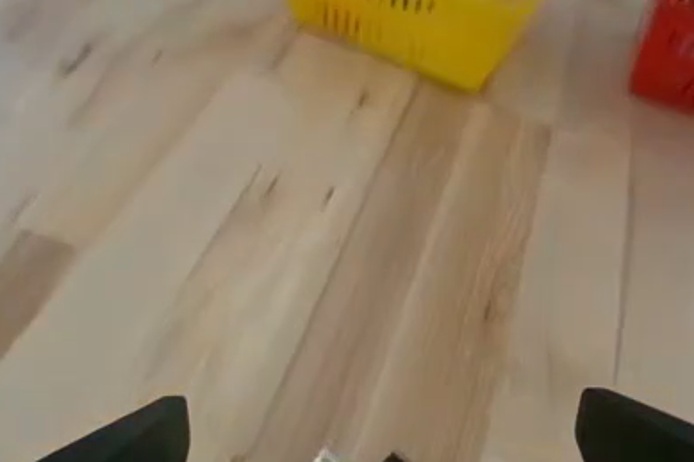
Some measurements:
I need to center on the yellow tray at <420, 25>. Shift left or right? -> right
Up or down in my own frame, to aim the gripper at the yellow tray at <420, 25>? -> up
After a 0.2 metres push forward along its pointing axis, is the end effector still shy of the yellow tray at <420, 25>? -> yes
